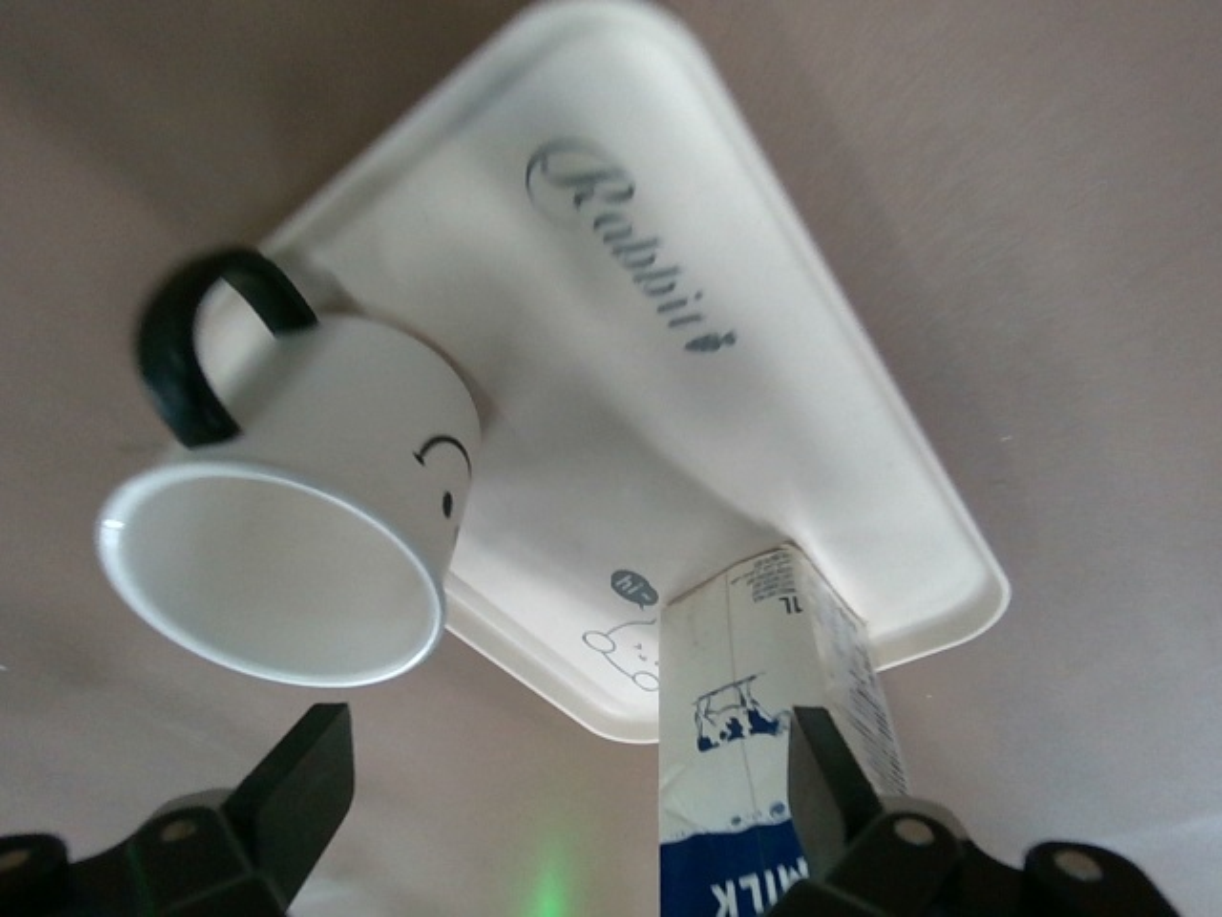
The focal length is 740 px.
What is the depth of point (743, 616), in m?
0.297
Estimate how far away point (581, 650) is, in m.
0.368
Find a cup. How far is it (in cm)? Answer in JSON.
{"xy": [287, 539], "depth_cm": 25.7}
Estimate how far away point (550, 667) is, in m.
0.376
